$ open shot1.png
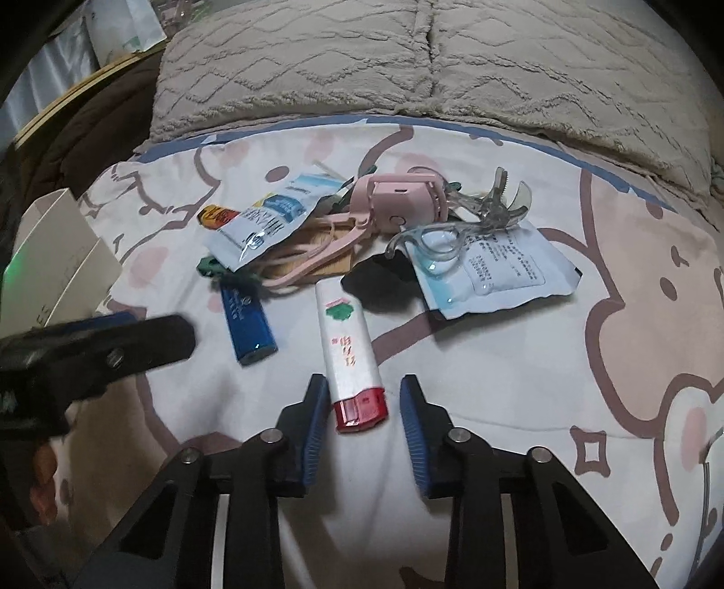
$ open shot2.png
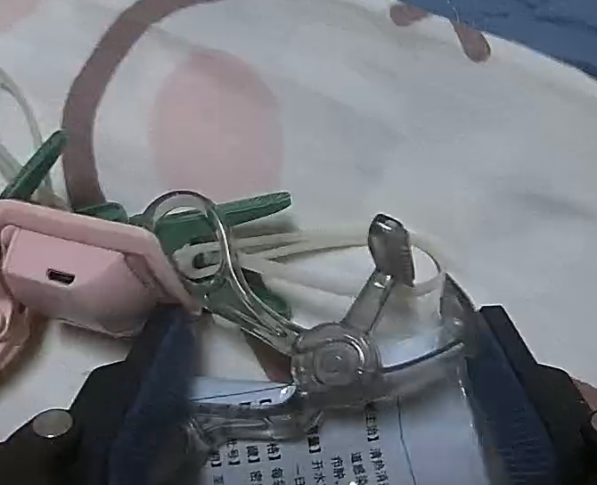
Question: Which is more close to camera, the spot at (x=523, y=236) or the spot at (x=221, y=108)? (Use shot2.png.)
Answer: the spot at (x=523, y=236)

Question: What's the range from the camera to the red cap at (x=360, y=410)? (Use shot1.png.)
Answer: roughly 111 mm

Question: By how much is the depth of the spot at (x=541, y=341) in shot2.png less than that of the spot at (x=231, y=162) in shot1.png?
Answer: 131 mm

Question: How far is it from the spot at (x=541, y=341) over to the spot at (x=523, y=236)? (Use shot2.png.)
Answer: roughly 27 mm

